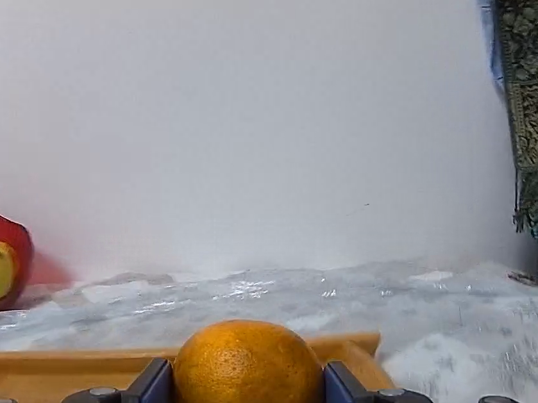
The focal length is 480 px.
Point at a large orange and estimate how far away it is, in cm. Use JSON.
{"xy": [248, 381], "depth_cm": 12.2}
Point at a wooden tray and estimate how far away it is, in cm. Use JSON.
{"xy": [34, 378], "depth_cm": 35.3}
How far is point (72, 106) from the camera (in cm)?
64.1
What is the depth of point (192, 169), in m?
0.657
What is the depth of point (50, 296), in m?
0.611
